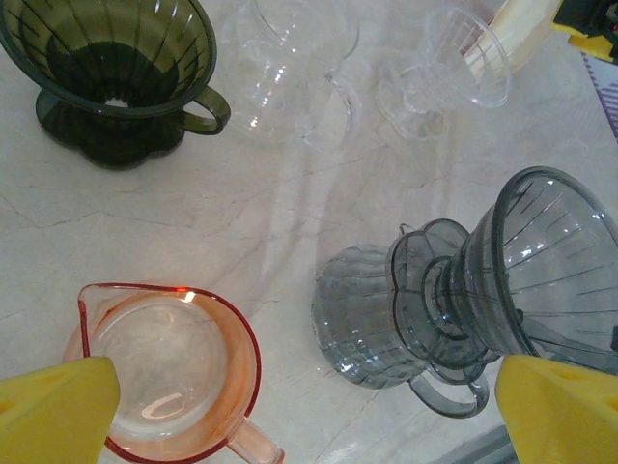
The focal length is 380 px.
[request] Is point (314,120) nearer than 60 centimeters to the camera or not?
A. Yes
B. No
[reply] A.
